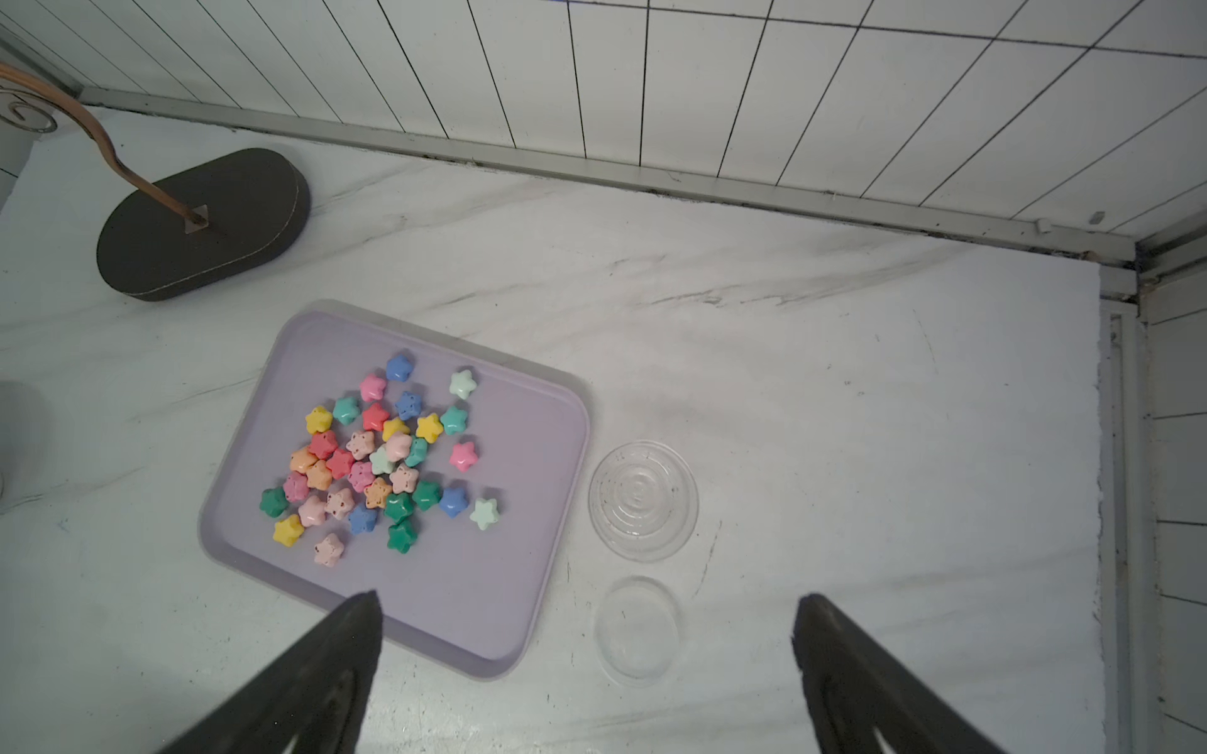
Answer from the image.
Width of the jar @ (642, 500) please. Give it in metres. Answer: Looks like 0.091 metres.
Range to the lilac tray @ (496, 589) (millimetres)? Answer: It's 344 millimetres away.
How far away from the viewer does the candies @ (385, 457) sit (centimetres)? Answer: Roughly 36.1 centimetres.
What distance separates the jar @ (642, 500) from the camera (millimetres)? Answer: Close to 352 millimetres.
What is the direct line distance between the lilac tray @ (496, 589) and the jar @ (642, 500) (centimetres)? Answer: About 13.7 centimetres apart.
